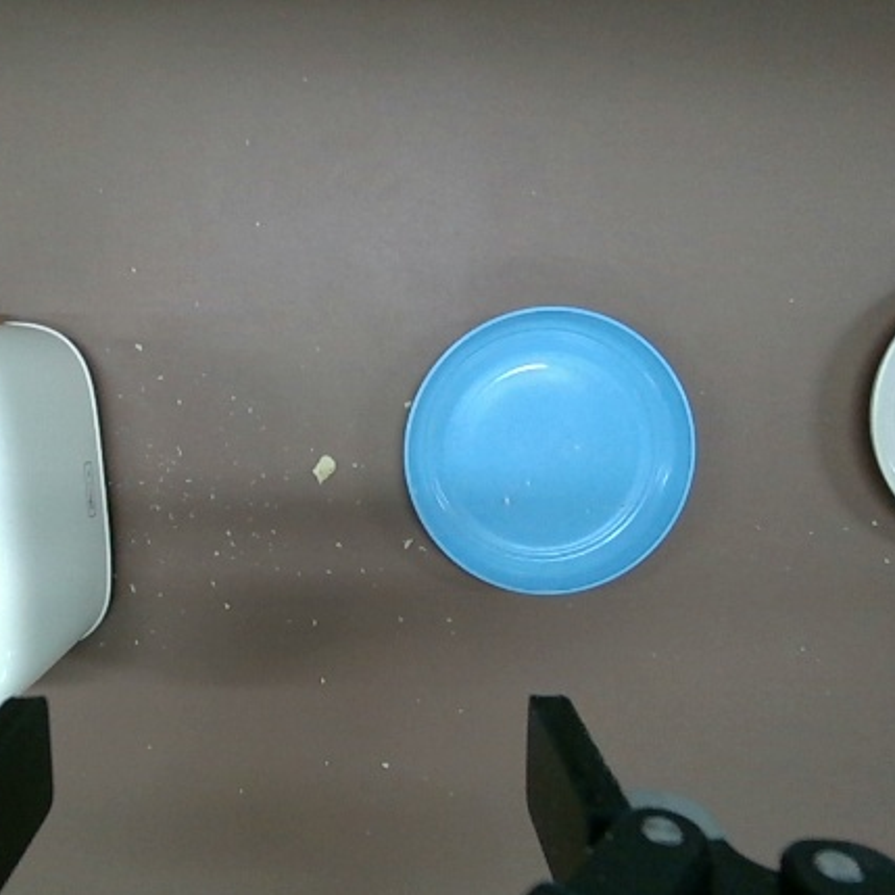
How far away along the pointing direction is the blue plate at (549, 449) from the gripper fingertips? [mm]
405 mm
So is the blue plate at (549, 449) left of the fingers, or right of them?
right
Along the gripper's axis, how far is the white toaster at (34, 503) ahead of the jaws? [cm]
28.9 cm
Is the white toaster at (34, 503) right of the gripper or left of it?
left
